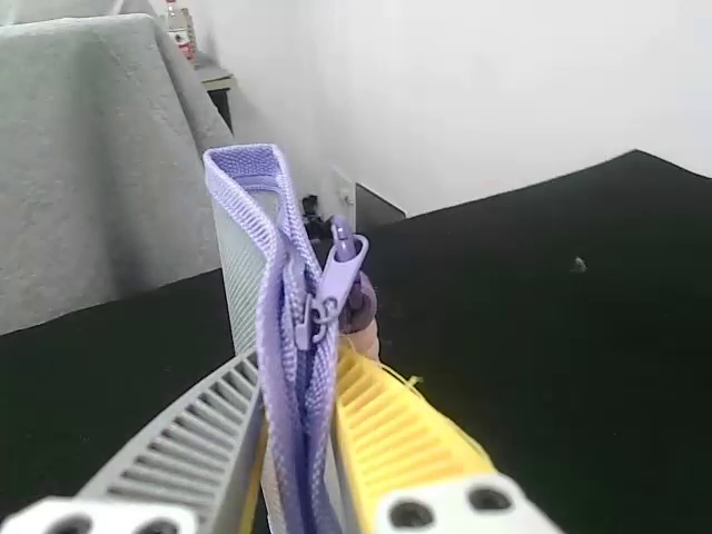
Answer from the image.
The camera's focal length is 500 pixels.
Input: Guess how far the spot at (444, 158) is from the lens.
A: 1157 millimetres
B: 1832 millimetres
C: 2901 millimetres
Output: A: 1157 millimetres
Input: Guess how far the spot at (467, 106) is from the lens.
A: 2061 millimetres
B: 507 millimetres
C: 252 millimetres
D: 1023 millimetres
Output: D: 1023 millimetres
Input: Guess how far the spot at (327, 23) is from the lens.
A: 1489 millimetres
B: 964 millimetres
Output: A: 1489 millimetres
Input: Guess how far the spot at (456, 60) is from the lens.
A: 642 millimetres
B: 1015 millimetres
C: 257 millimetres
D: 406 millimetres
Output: B: 1015 millimetres
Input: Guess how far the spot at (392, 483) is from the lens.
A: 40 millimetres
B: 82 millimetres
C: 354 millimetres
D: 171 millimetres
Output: B: 82 millimetres
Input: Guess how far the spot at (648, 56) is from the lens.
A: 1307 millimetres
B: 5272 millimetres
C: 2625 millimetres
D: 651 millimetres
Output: D: 651 millimetres
